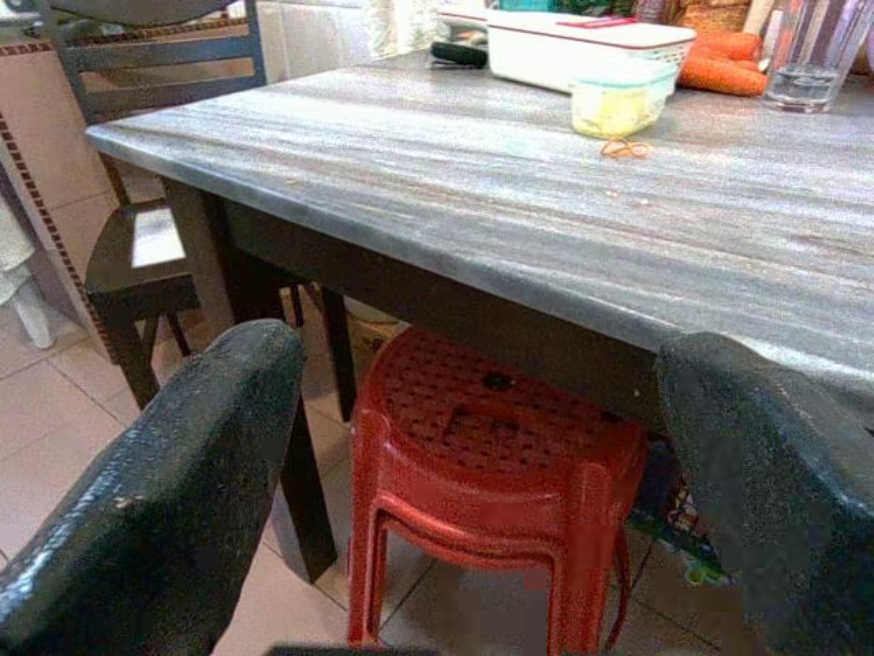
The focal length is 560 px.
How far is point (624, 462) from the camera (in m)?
0.505
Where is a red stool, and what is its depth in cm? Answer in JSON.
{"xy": [496, 470], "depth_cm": 48.7}
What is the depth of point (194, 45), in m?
1.043
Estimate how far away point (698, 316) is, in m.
0.227
